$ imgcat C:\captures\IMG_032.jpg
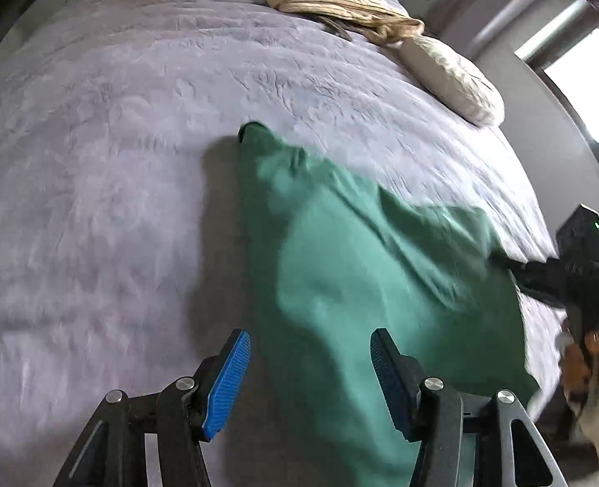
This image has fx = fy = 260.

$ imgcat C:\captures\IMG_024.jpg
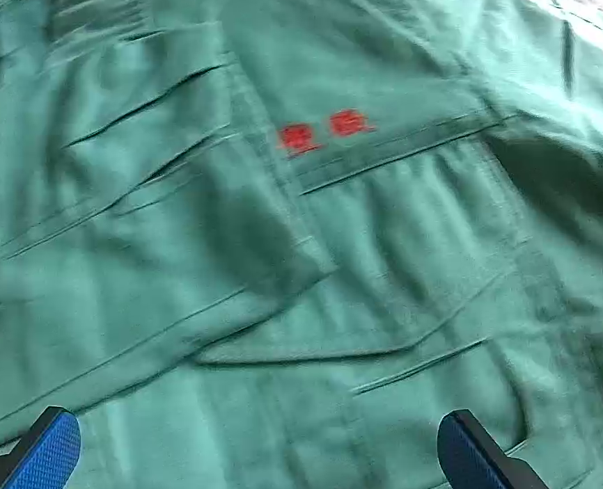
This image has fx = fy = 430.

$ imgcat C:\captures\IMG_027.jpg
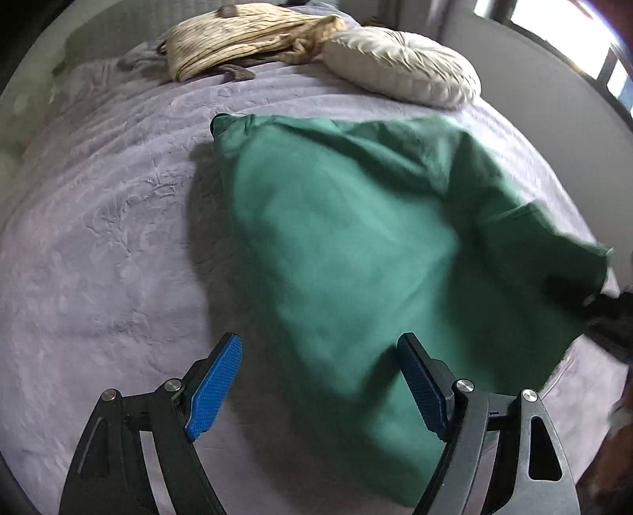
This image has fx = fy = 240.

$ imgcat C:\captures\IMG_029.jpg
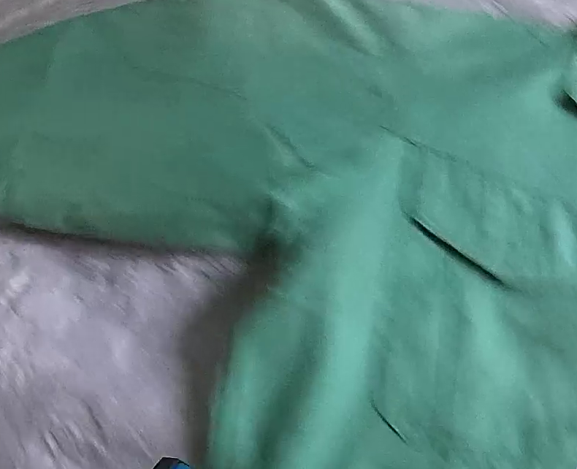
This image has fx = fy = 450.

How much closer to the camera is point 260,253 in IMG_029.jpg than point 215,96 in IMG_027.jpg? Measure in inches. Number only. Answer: 4.6
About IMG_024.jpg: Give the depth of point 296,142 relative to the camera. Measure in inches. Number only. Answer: 6.5
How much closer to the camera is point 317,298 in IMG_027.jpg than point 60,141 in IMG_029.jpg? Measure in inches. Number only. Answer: 4.0
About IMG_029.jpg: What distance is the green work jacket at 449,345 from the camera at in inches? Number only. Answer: 8.0
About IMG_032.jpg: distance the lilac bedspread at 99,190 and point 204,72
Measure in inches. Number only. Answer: 9.8
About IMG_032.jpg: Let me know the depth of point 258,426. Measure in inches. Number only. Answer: 6.5
